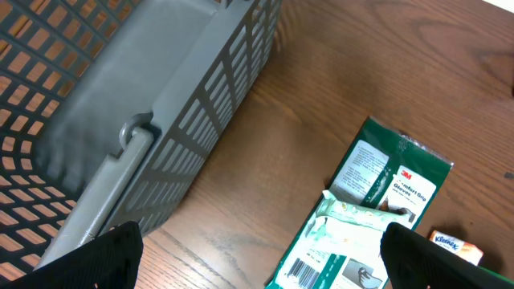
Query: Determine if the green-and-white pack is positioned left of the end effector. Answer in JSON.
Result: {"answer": false}
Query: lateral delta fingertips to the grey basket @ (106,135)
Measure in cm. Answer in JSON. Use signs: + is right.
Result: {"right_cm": -23.2}
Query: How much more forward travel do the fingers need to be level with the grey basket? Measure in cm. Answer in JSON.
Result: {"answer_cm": 28.8}
